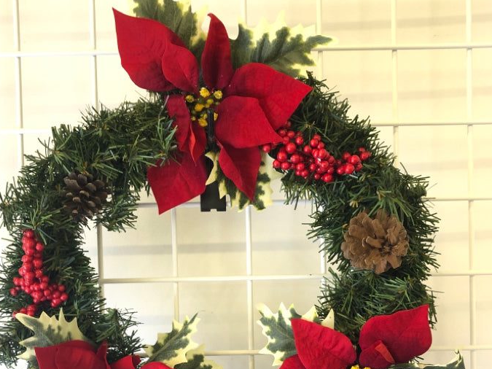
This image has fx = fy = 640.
Depth reading at the red berry cluster at column 312, row 157?
A) 0.522 meters
B) 0.912 meters
A
From this vantage point, how far off is the artificial wreath at column 235, row 165?
A) 0.777 meters
B) 0.246 meters
C) 0.530 meters
D) 0.361 meters
C
What's the camera's distance to the holly leaf at column 277, row 46?
A) 0.247 meters
B) 0.054 meters
C) 0.116 meters
D) 0.525 meters
D
What's the range from the camera to the pine cone at column 375, row 241?
A) 0.248 meters
B) 0.502 meters
B
